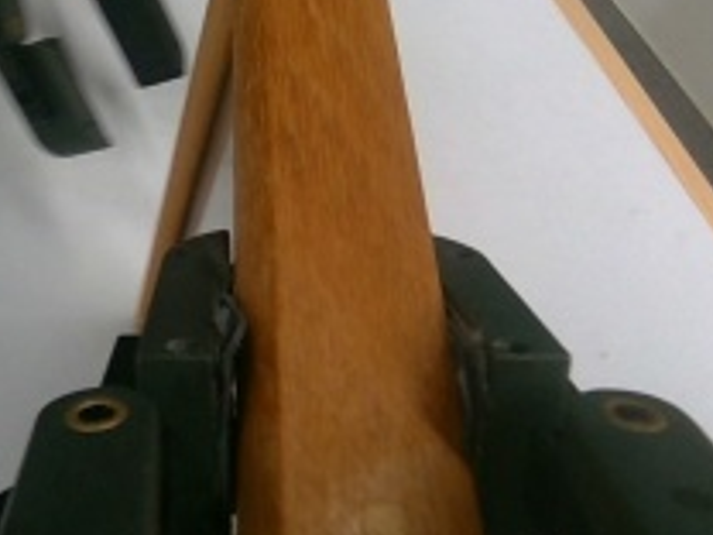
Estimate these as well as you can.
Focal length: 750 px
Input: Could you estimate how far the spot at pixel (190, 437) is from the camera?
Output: 74 millimeters
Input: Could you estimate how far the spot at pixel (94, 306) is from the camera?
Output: 248 millimeters
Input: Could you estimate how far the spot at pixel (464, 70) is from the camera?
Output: 413 millimeters
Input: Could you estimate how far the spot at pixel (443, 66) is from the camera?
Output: 405 millimeters
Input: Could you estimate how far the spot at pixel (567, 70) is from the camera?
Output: 459 millimeters
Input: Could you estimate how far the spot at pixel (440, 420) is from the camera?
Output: 81 millimeters
